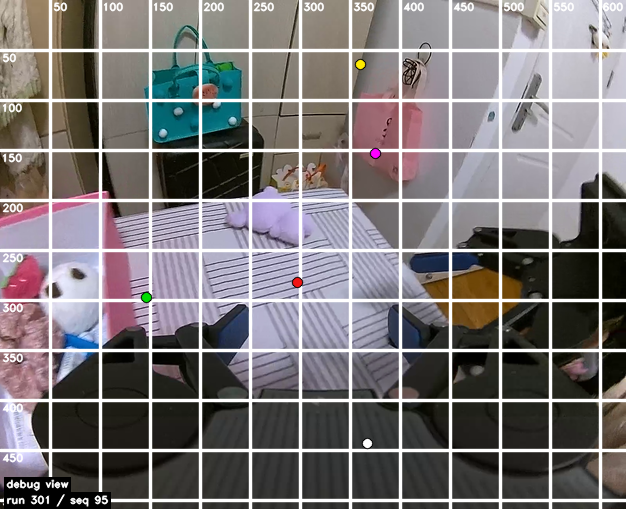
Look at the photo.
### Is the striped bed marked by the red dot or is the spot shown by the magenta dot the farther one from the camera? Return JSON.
{"estimate": "spot shown by the magenta dot"}

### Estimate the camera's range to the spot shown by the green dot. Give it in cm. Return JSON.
{"estimate_cm": 29.3}

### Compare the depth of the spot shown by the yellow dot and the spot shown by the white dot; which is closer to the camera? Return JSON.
{"estimate": "spot shown by the white dot"}

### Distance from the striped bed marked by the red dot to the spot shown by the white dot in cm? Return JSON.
{"estimate_cm": 32.2}

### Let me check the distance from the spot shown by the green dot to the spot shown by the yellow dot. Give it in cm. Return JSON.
{"estimate_cm": 124.8}

